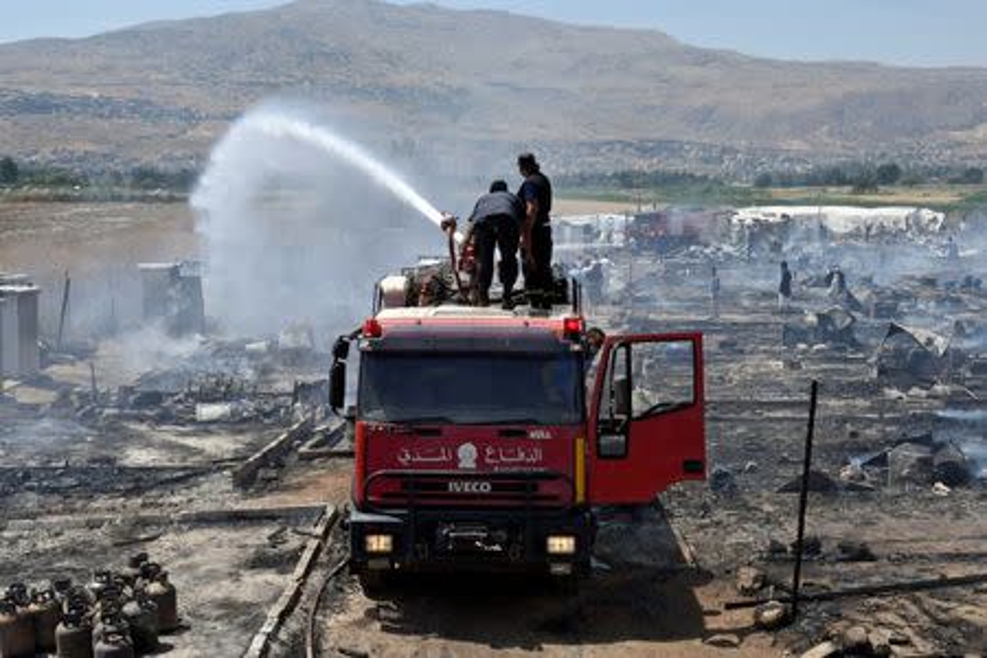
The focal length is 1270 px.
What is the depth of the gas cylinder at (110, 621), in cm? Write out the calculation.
Edges: (121, 607), (94, 642)
Actual span ≈ 34.9 cm
Span in pixels = √((121 - 94)² + (642 - 607)²) = 44 px
Distance = focal length · actual span / span in pixels = 1270 · 34.9 / 44 = 1007.3 cm
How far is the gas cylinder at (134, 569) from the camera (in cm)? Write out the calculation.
Edges: (143, 552), (129, 582)
Actual span ≈ 31.3 cm
Span in pixels = √((143 - 129)² + (582 - 552)²) = 33 px
Distance = focal length · actual span / span in pixels = 1270 · 31.3 / 33 = 1204.6 cm
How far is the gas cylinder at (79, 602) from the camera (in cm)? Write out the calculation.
Edges: (62, 600), (91, 600)
Actual span ≈ 25.2 cm
Span in pixels = 91 - 62 = 29 px
Distance = focal length · actual span / span in pixels = 1270 · 25.2 / 29 = 1103.6 cm
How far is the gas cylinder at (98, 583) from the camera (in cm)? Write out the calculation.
Edges: (99, 569), (99, 600)
Actual span ≈ 27.7 cm
Span in pixels = 600 - 569 = 31 px
Distance = focal length · actual span / span in pixels = 1270 · 27.7 / 31 = 1134.8 cm
